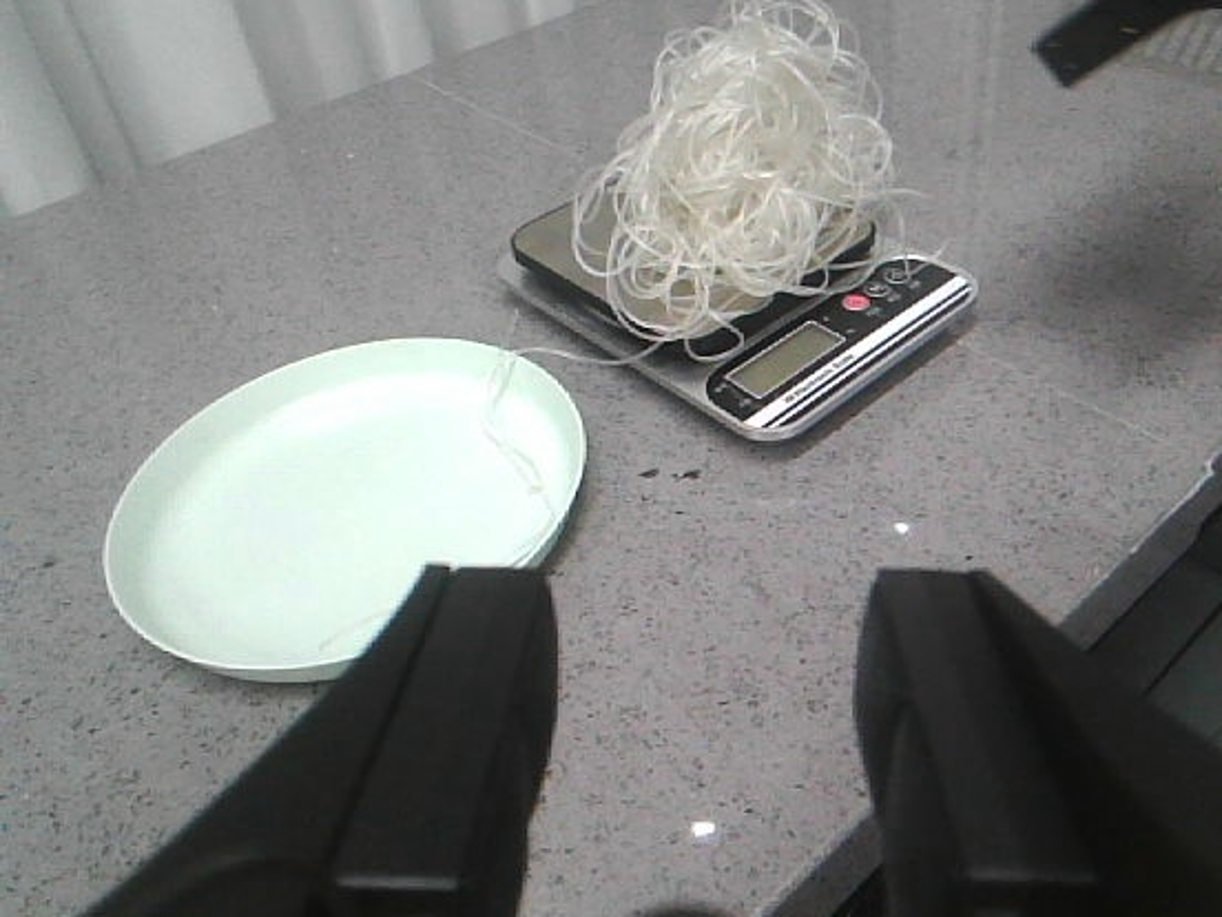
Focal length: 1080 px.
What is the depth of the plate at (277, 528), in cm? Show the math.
Real span ≈ 18.0 cm
Edges: (126, 620), (556, 382)
Span in the image = √((556 − 126)² + (620 − 382)²) = 491 px
Depth = focal length × real span / span in the image = 1080 × 18.0 / 491 = 39.6 cm
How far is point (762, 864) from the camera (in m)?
0.314
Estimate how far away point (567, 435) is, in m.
0.442
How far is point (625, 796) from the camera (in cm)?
33.5
